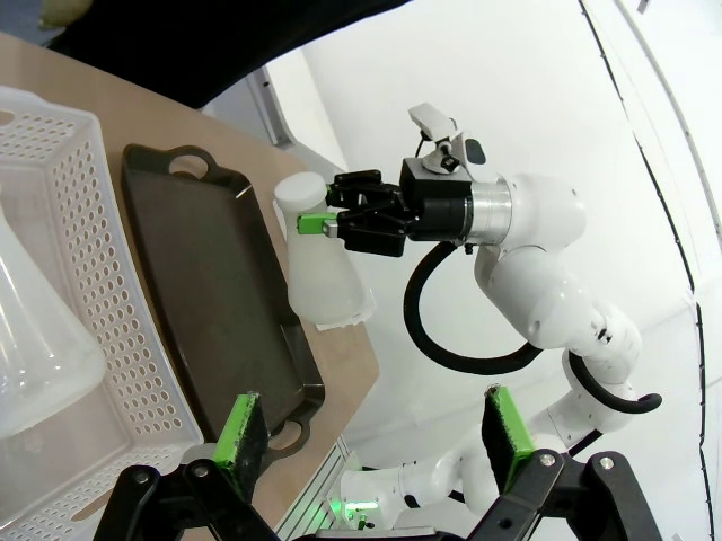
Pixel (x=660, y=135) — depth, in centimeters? 130.7 cm.
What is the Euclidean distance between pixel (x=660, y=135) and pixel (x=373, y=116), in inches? 48.2 in.
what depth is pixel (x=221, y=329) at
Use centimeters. 47.7 cm.
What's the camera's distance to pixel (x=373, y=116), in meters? 1.551 m.
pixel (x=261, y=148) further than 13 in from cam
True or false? True.
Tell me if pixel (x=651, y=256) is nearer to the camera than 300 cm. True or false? True.
